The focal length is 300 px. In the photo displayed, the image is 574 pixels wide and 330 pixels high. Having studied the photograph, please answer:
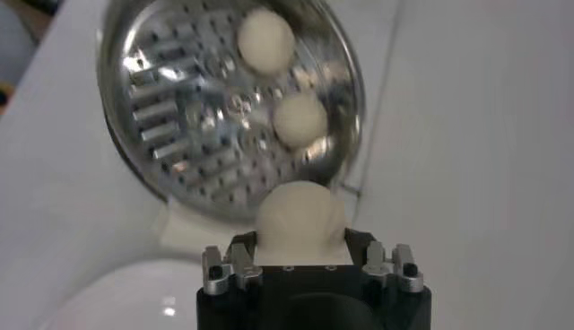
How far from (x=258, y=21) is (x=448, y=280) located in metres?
0.448

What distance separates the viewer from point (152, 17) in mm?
332

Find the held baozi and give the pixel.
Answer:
[300,221]

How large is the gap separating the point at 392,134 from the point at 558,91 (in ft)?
0.908

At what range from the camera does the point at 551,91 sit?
16.23 inches

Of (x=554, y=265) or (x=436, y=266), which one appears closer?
(x=554, y=265)

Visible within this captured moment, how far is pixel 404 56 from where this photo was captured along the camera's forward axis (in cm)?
68.6

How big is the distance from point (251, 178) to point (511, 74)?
17.40 inches

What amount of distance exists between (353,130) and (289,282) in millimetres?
265

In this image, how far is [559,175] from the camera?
373 millimetres

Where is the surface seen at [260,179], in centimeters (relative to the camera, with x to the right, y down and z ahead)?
(-3.7, 1.2, 38.6)

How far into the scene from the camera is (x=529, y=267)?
366 mm

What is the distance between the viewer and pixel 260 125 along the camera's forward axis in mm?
391

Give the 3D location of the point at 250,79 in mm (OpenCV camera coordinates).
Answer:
(-51, -120, 390)

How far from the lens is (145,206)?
0.451 meters

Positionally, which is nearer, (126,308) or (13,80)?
(126,308)

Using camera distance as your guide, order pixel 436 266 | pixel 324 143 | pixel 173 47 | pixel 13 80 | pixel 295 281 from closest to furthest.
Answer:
pixel 295 281, pixel 173 47, pixel 324 143, pixel 436 266, pixel 13 80

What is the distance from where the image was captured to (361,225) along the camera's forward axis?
2.030ft
